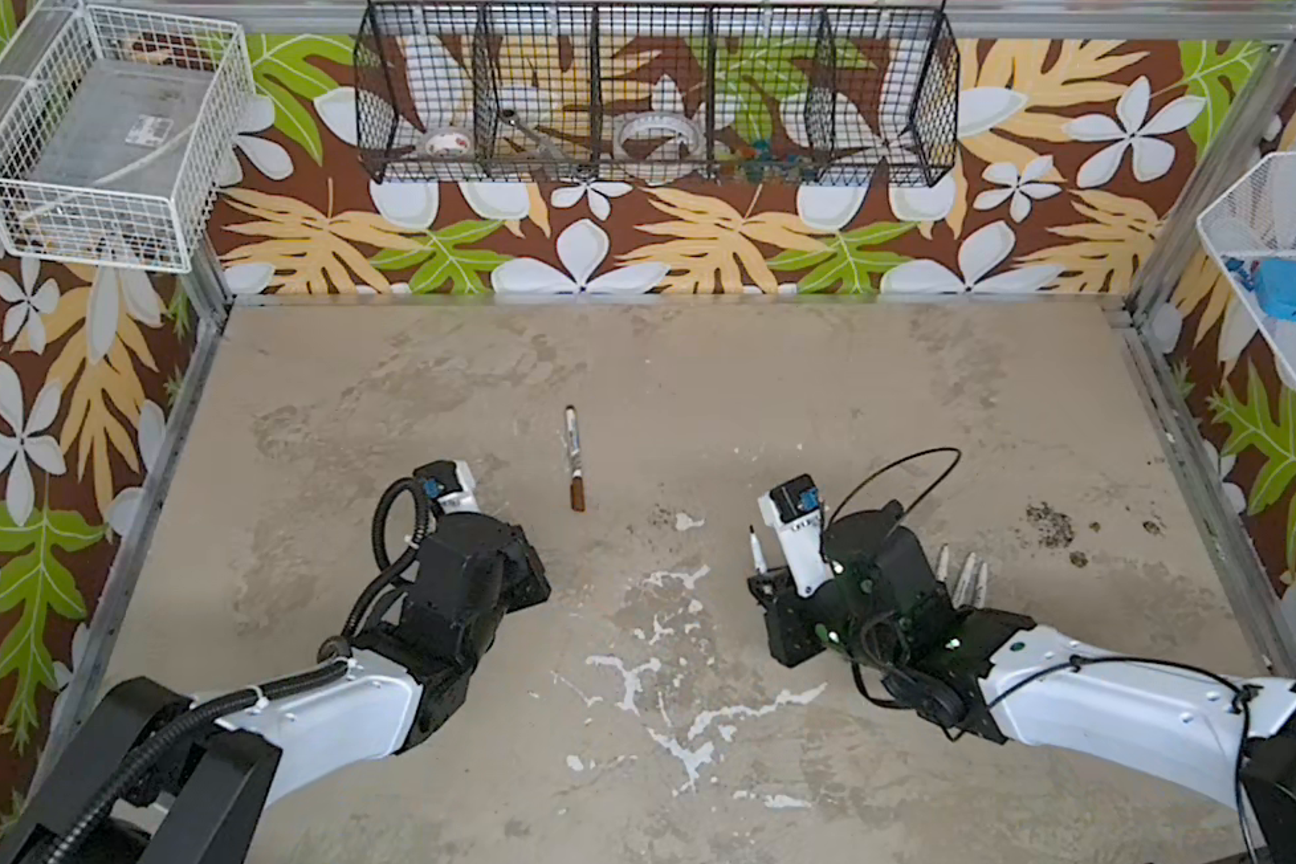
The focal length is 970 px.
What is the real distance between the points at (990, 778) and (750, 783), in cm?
21.4
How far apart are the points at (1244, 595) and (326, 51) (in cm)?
109.3
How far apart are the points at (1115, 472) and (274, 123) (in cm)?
99.9
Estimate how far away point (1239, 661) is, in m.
0.94
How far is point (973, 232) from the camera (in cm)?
118.4
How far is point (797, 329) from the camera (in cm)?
121.5
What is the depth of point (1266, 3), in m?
0.95
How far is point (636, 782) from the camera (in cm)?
86.2
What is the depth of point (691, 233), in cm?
118.0
